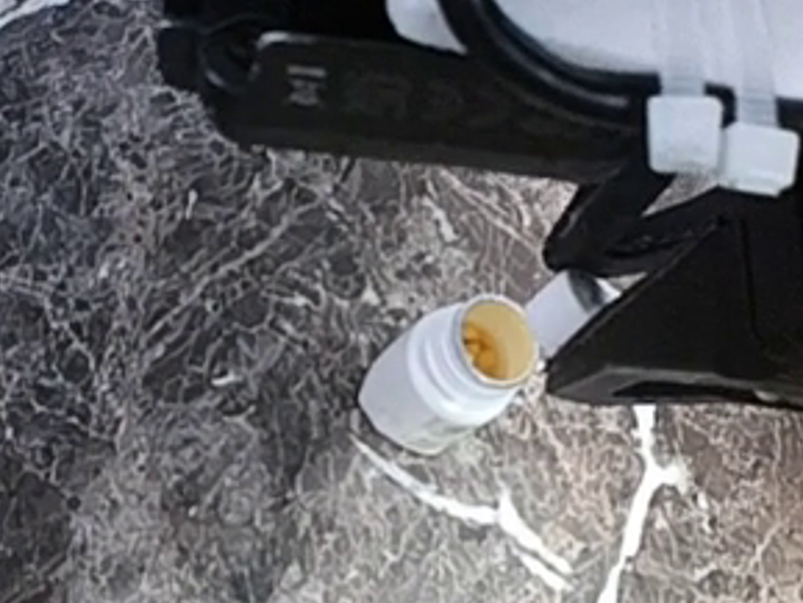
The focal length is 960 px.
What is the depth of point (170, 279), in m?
0.24
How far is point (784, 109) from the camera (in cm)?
7.8
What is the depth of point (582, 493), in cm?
25.4
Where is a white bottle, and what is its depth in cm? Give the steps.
Position in the image: (426, 393)
Edges: (416, 322), (484, 424)
Size in the image = sqrt((484 - 416)^2 + (424 - 322)^2) = 123 px
Actual size ≈ 2.9 cm
Depth = focal length * actual size / size in the image = 960 * 2.9 / 123 = 22.6 cm
